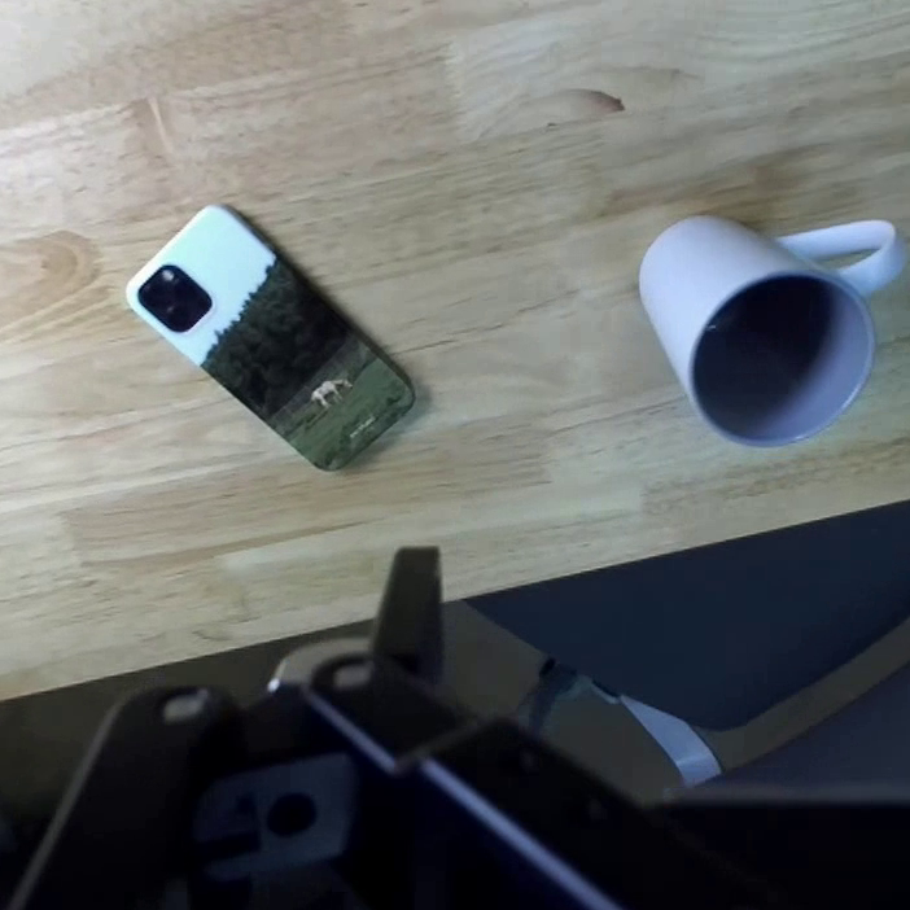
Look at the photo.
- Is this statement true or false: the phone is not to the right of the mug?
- True.
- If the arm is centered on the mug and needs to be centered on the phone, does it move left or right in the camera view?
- Left.
